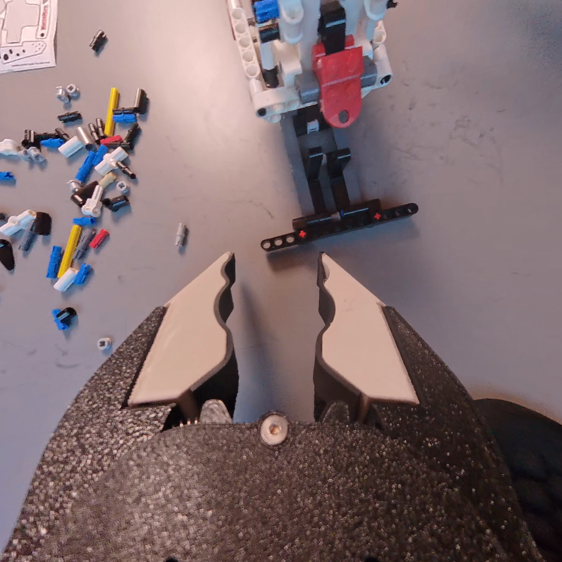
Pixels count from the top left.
the lego model at [322, 91] vs the surface at [283, 174] farther ... the surface at [283, 174]
depth of the surface at [548, 516] ... 12 cm
the surface at [231, 232] camera depth ... 17 cm
the surface at [531, 180] camera depth ... 16 cm
sensor-to-surface at [430, 154] distance ... 17 cm
the surface at [203, 53] depth value ... 19 cm
